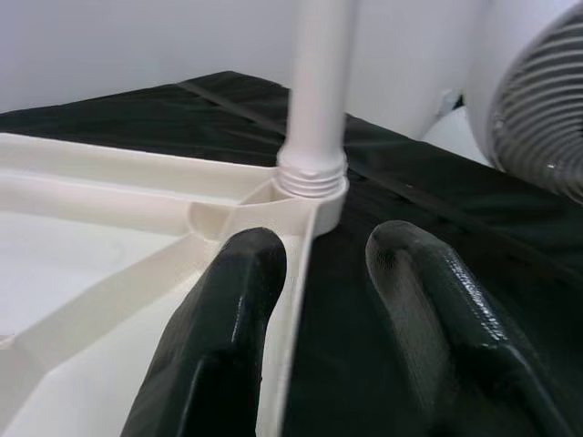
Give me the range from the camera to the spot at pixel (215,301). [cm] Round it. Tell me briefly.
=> The camera is 6 cm from the spot at pixel (215,301).
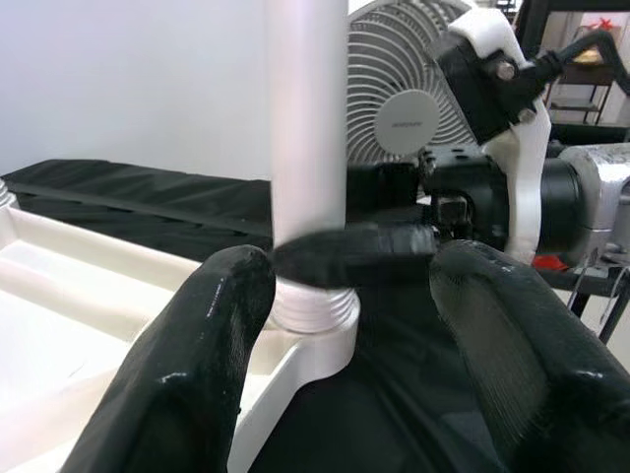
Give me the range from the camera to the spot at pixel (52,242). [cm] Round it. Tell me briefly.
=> The camera is 30 cm from the spot at pixel (52,242).
